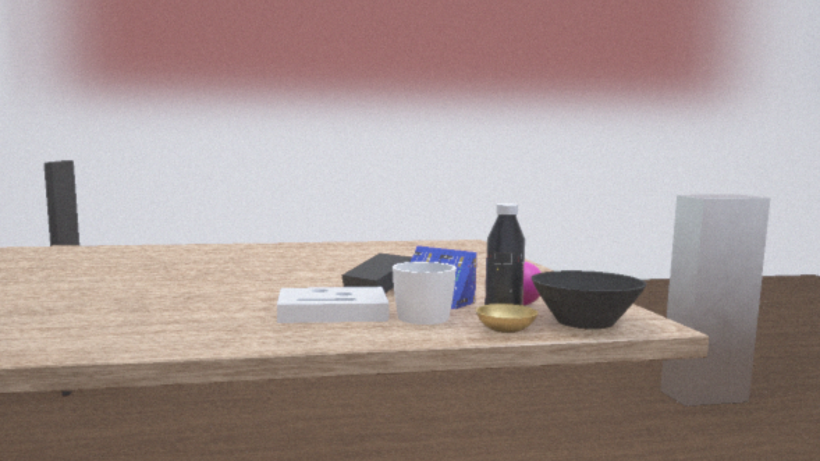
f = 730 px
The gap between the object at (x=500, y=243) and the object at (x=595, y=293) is 1.2 centimetres.
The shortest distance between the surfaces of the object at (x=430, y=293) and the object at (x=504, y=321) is 4.0 centimetres.
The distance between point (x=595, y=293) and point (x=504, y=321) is 11.9 centimetres.
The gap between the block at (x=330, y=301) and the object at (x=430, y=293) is 1.1 centimetres.
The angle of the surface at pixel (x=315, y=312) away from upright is 0°.
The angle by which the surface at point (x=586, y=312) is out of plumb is 35°.
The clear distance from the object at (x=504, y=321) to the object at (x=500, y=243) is 1.8 centimetres.
